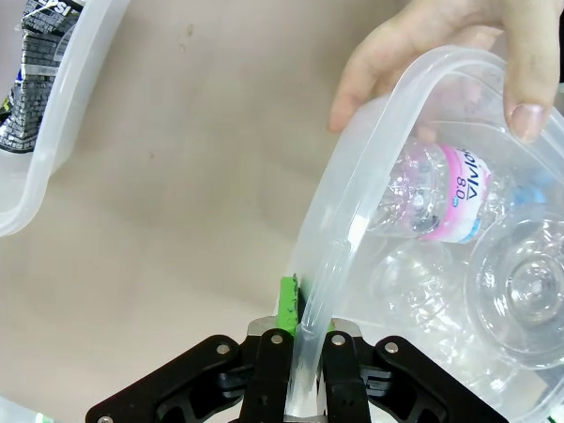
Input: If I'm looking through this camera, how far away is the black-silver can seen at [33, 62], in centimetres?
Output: 14.8 cm
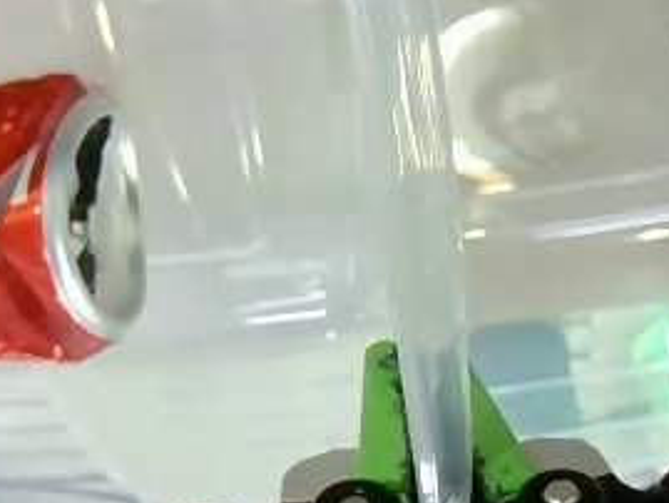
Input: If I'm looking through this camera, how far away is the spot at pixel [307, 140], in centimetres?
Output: 30.2 cm
